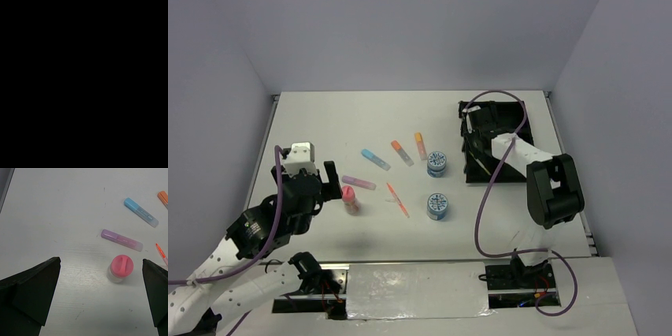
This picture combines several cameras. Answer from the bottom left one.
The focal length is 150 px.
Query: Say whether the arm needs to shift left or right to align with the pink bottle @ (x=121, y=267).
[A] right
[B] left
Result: [A]
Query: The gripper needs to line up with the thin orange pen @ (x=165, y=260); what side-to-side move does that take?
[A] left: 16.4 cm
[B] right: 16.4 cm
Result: [B]
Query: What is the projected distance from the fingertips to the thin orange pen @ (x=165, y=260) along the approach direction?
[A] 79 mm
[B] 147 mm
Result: [B]
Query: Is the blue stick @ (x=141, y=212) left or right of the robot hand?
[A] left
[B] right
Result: [B]
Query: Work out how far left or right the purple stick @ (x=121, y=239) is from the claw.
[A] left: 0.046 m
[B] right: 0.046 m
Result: [B]
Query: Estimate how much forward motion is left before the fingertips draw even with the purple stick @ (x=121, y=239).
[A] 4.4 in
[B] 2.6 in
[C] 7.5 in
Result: [C]
